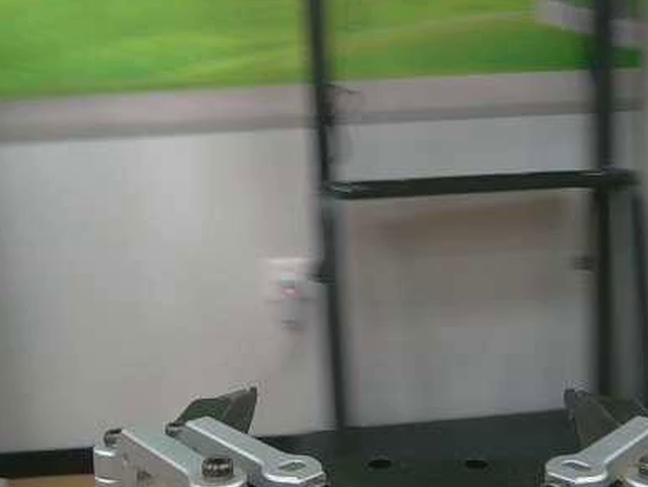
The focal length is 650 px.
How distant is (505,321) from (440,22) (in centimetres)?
62.3

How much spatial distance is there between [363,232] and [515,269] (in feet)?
1.054

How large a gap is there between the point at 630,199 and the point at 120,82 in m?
0.994

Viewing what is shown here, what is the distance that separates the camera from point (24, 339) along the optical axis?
51.72 inches

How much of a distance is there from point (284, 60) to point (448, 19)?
1.113ft

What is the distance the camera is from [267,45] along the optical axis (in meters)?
1.278

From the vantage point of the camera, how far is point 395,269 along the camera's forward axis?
138.1 centimetres

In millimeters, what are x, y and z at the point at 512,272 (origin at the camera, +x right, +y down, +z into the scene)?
(387, 60, 1313)

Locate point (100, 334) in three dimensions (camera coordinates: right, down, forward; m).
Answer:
(-0.439, 0.181, 1.329)

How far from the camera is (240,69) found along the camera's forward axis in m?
1.277

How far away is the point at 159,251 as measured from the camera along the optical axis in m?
1.313

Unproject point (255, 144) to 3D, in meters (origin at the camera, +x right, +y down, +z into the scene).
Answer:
(-0.132, -0.195, 1.306)

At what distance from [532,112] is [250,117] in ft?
1.866

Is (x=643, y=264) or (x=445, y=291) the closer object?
(x=643, y=264)

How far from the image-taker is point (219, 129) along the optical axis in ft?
4.242

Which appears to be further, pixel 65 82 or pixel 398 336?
pixel 398 336

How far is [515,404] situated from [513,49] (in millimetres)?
733

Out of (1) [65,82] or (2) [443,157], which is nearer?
(1) [65,82]

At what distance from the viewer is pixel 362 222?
135.9 centimetres

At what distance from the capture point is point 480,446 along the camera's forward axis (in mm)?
1182

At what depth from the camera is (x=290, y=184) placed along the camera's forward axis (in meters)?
1.325
